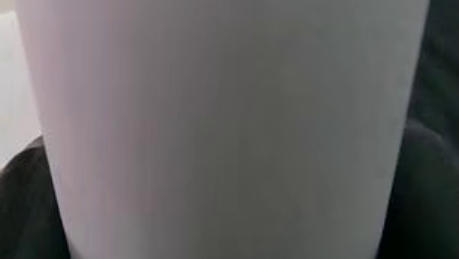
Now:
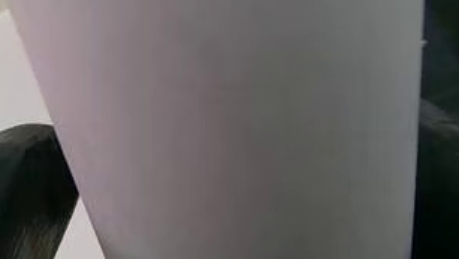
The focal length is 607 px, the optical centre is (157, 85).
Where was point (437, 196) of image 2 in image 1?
on the gripper
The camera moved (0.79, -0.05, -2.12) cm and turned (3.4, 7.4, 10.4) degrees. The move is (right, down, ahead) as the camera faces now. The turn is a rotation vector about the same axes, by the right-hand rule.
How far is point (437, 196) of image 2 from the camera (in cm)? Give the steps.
In image 1: it moves with the camera, so can't triangulate
Depth by eye ≈ 6.5 cm
